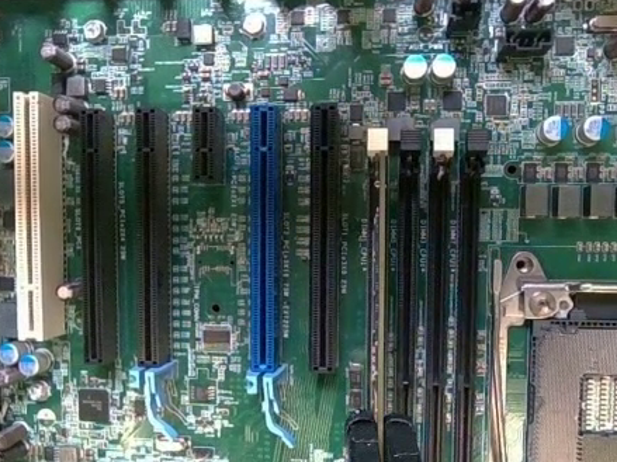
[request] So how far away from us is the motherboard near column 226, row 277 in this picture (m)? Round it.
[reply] 0.20 m.
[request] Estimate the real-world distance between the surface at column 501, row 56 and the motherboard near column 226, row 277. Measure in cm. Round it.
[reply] 12 cm.
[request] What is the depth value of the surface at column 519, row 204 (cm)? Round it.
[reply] 19 cm.
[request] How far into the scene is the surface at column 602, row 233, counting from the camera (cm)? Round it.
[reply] 18 cm.
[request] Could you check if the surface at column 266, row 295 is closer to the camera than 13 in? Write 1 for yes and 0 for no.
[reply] 1
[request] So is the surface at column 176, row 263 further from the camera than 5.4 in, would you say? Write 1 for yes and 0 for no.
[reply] 1
